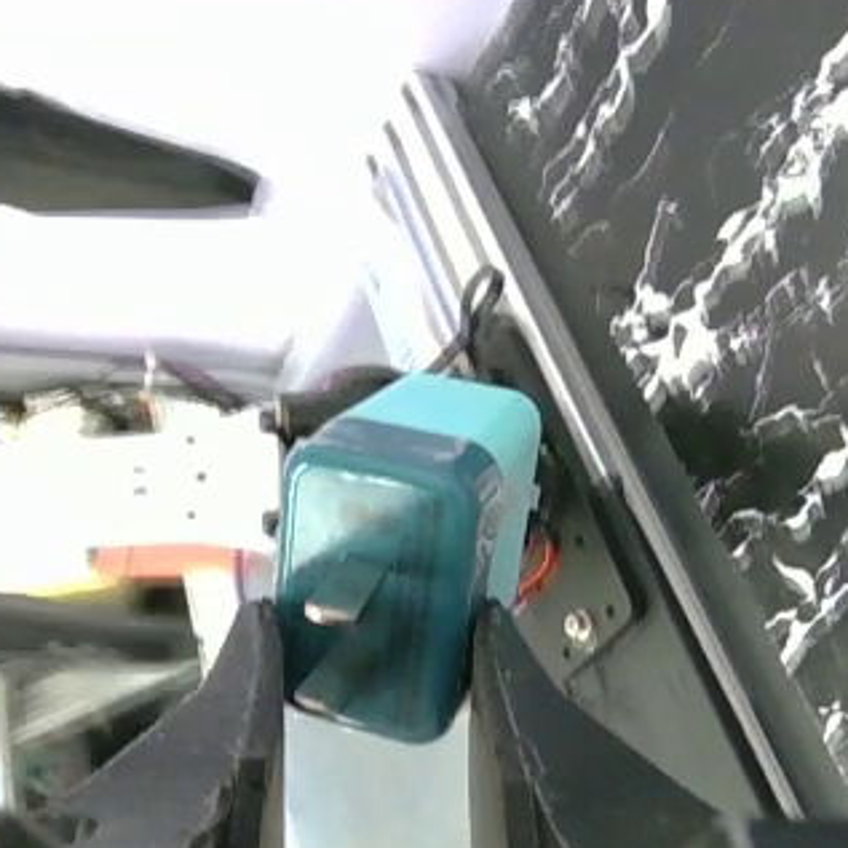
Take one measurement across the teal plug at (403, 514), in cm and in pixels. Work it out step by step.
Physical size ≈ 5.1 cm
Opposite edges: (367, 728), (428, 375)
Size in the image = √((428 - 367)² + (728 - 375)²) = 358 px
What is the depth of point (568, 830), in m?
0.079
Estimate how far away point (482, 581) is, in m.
0.131
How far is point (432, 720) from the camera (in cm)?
13.0
